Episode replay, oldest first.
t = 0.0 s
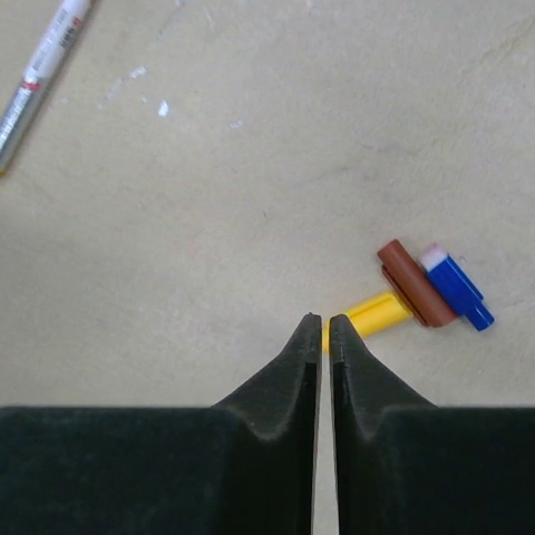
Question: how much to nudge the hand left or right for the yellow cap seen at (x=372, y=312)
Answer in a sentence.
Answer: It comes to 0.8 inches right.

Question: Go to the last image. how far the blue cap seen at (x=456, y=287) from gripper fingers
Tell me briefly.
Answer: 2.9 inches from the fingertips.

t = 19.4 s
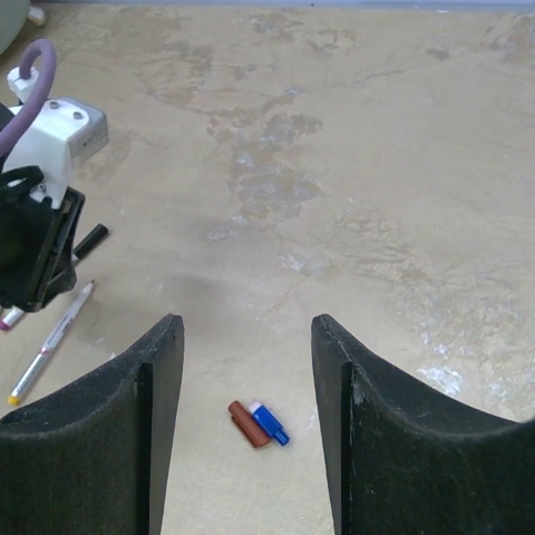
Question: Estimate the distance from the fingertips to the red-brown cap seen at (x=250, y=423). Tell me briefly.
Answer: 9.7 inches in a straight line.

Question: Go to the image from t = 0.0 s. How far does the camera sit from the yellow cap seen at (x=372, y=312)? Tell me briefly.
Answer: Maybe 8.2 inches.

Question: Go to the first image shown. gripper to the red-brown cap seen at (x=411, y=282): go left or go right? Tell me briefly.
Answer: Right, I think.

